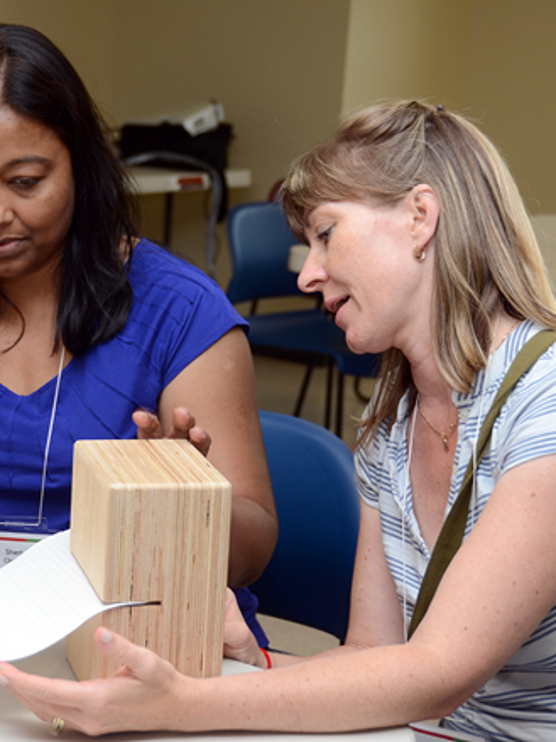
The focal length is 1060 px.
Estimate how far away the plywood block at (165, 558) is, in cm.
82.0
